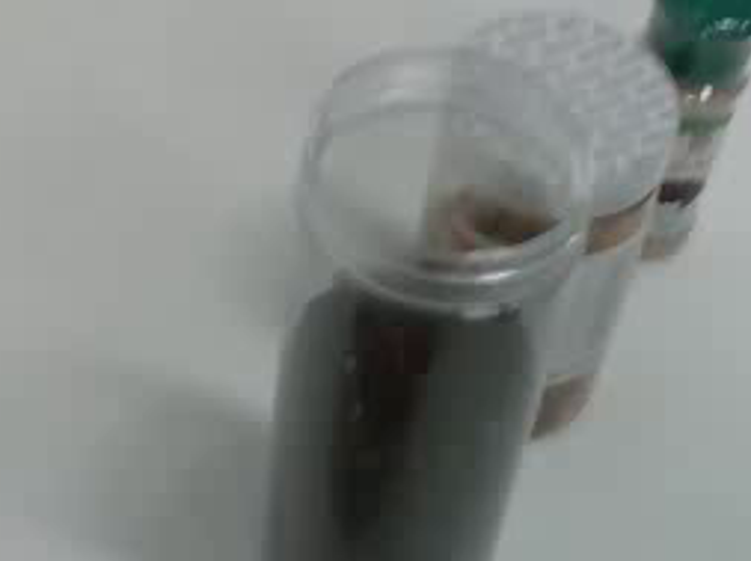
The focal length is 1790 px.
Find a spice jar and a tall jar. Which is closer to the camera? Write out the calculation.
Spice jar: pixel (615, 90), depth ≈ 47.4 cm
Tall jar: pixel (393, 230), depth ≈ 37.5 cm
Compare the depths: 37.5 < 47.4
Answer: tall jar
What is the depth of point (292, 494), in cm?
44.9
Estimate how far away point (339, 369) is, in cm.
39.8
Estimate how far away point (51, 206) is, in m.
0.579
